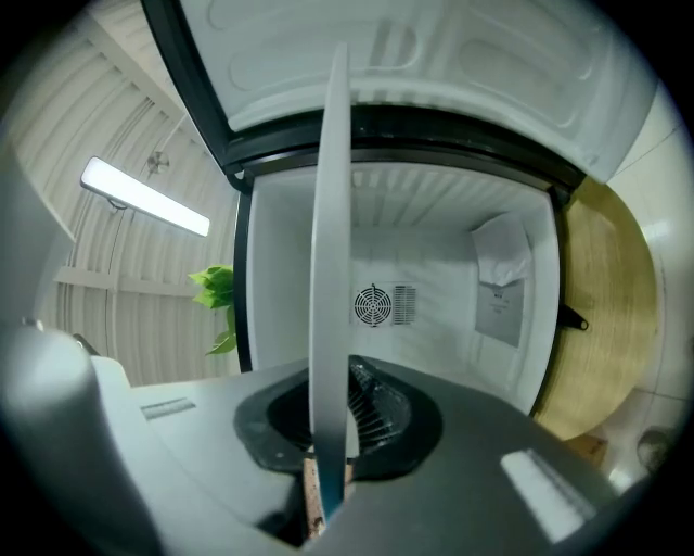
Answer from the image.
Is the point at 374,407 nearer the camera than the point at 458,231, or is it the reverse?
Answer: The point at 374,407
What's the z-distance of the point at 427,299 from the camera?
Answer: 23 centimeters
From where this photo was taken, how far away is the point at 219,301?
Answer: 27 centimeters
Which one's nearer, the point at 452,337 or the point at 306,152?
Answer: The point at 306,152
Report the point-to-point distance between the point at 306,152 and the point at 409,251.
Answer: 18 centimeters
